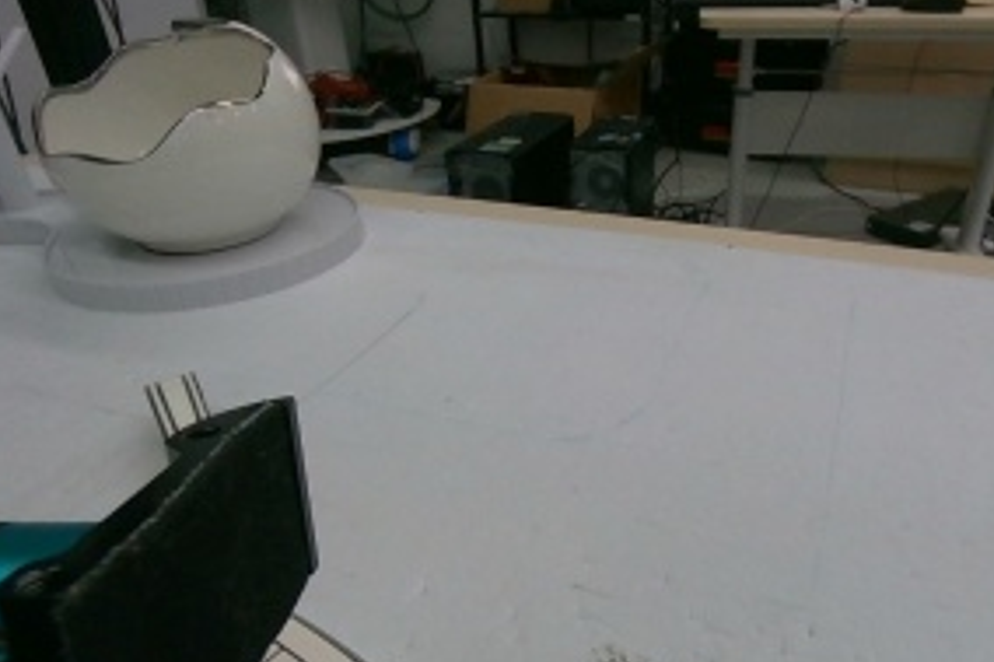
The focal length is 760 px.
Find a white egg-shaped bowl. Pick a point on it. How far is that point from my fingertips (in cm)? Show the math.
Where the fingertips would meet: pixel (648, 438), depth ≈ 11.2 cm
White egg-shaped bowl: pixel (176, 141), depth ≈ 34.7 cm
Ahead = object depth - fingertip depth = 34.7 - 11.2 = 23.5 cm
Right of the fingertips ≈ -19.8 cm
Down from the fingertips ≈ -12.2 cm
Distance = √(ahead² + right² + down²) = √(23.5² + (-19.8)² + (-12.2)²) = 33.1 cm
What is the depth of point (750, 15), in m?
1.277
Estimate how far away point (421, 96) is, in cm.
290.3
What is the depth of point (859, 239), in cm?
208.3
